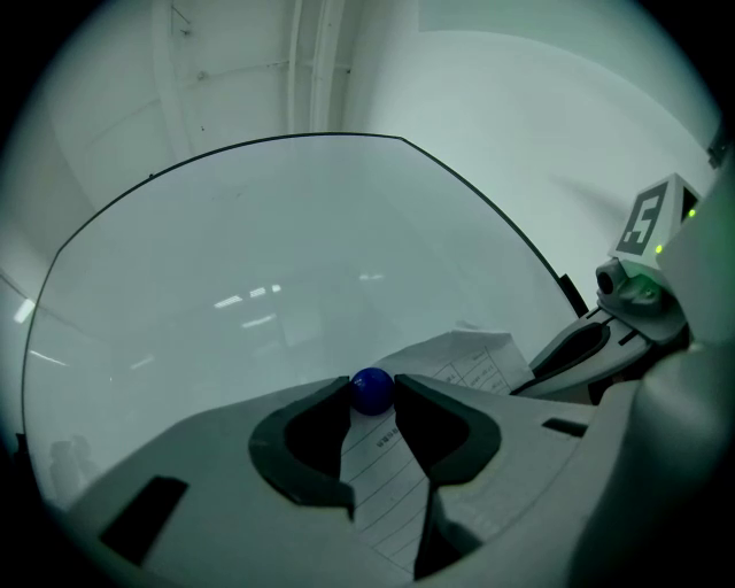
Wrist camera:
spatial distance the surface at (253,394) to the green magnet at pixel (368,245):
not in view
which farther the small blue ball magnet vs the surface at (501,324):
the surface at (501,324)
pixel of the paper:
(471,362)
